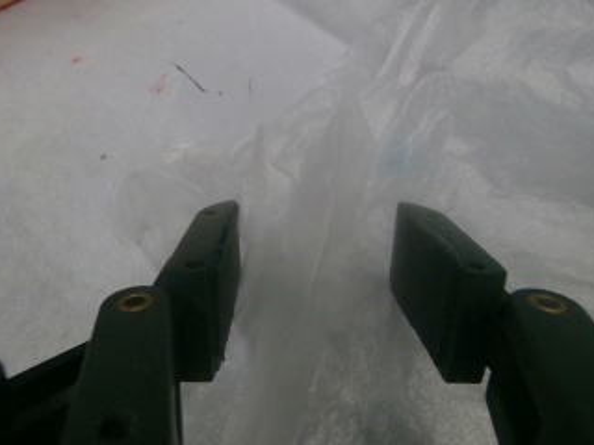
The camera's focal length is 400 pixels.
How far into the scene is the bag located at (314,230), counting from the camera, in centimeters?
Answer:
10.2 centimeters, roughly.
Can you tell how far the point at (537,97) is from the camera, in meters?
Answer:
About 0.137 meters.
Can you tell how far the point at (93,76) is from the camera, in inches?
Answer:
About 6.3 inches.
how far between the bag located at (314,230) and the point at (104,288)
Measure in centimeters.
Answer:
It's about 6.2 centimeters.
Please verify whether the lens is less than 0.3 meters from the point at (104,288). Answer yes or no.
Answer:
Yes
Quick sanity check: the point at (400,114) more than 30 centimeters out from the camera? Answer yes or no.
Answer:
No
